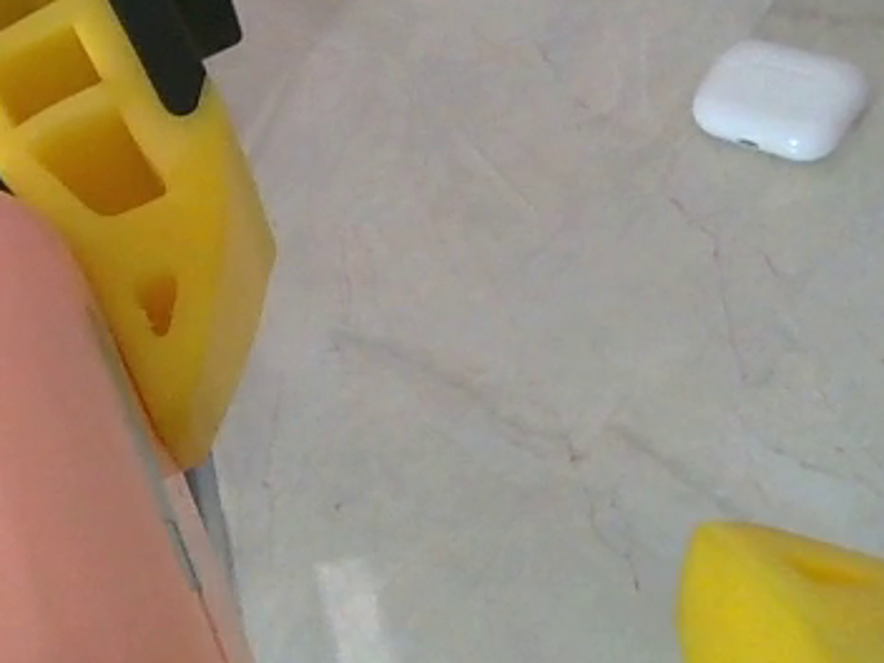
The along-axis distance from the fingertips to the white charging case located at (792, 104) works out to 29 cm.
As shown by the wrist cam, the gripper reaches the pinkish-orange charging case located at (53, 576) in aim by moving up.
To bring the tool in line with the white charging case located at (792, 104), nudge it right.
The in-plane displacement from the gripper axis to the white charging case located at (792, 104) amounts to 19 cm to the right and 6 cm down.
